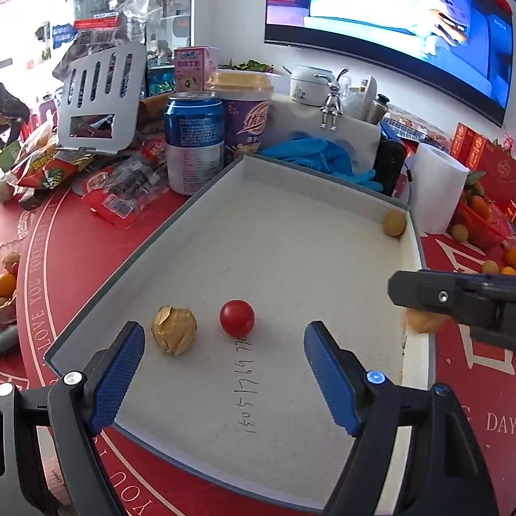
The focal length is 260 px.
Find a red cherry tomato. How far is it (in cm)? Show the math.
Position in the image: (235, 315)
Edges: (237, 300), (237, 337)
Span in pixels = 337 − 300 = 37 px
Real span ≈ 2.3 cm
Depth = focal length × real span / span in pixels = 260 × 2.3 / 37 = 16.2 cm
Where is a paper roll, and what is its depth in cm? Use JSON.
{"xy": [439, 176], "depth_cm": 21.3}
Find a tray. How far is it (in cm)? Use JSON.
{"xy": [282, 237], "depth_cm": 23.4}
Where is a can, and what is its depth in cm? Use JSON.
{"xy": [193, 116], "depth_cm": 21.9}
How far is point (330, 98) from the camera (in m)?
0.248
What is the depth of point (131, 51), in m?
0.202
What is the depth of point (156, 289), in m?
0.186
